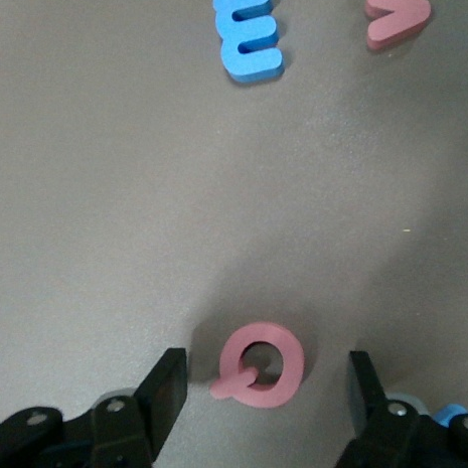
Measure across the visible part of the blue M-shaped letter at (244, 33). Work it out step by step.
Actual span ≈ 2.2 cm
Edge pixels: (222, 38), (276, 28)
Apparent span = √((276 - 222)² + (38 - 28)²) = 55 px
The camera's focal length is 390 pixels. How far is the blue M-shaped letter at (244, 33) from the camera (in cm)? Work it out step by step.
Depth = focal length × actual span / apparent span = 390 × 2.2 / 55 = 15.6 cm
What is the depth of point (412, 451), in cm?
9.9
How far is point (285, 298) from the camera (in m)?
0.16
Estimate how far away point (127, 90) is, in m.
0.17
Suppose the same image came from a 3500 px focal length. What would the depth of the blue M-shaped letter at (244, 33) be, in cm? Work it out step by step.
Depth = focal length × actual span / apparent span = 3500 × 2.2 / 55 = 140.0 cm
